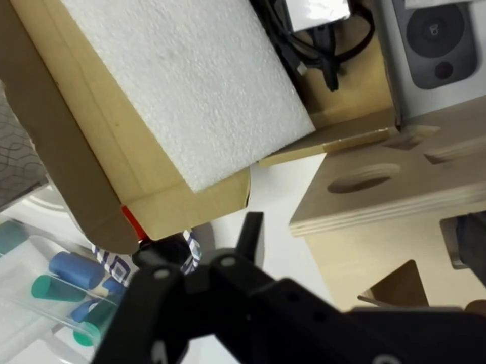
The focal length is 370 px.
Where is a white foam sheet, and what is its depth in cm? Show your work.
Pixel: (184, 49)
Endpoints: (127, 97), (261, 26)
Span in pixels = sqrt((261 - 127)**2 + (97 - 26)**2) = 152 px
Physical span ~ 11.3 cm
Depth = focal length * physical span / span in pixels = 370 * 11.3 / 152 = 27.5 cm
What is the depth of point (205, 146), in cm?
29.6
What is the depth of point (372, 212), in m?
0.195
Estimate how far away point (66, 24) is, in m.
0.271
